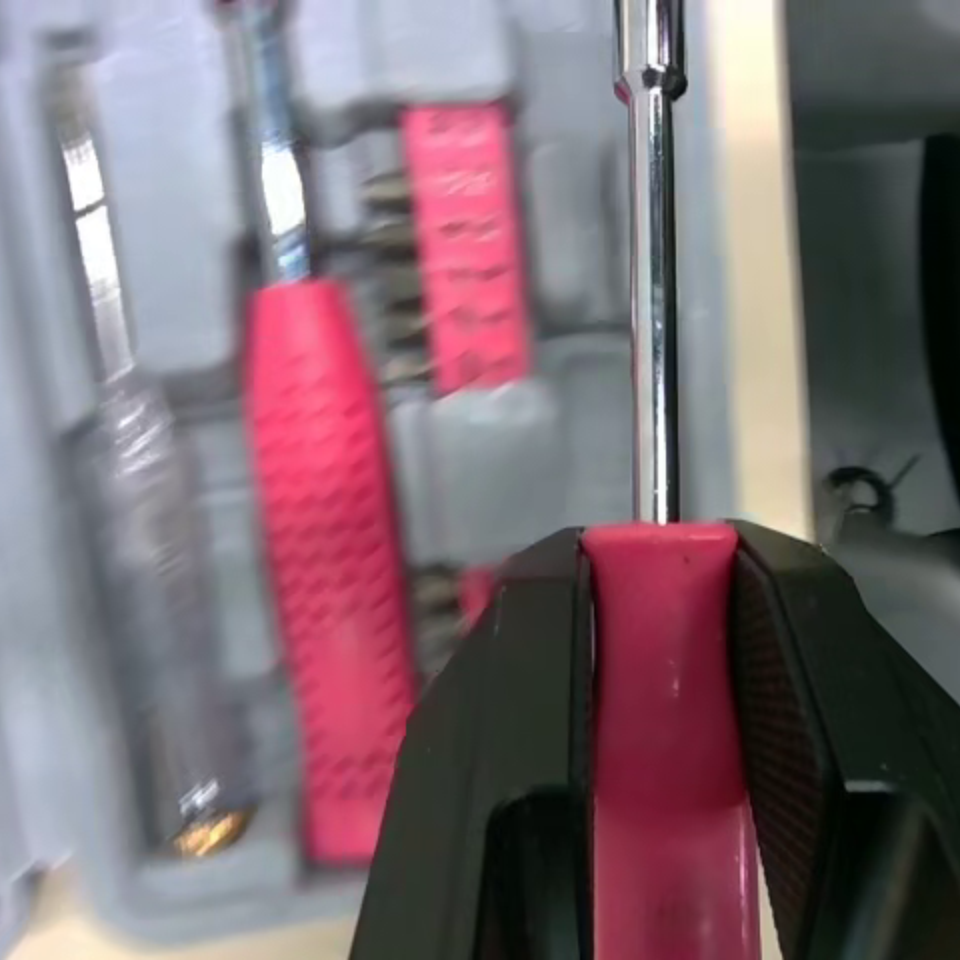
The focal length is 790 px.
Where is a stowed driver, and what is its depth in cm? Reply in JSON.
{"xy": [329, 501], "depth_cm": 13.4}
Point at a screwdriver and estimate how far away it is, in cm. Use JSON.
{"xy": [659, 603], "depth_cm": 8.5}
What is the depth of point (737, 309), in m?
0.157
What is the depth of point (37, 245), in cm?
12.3
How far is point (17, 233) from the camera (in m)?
0.121
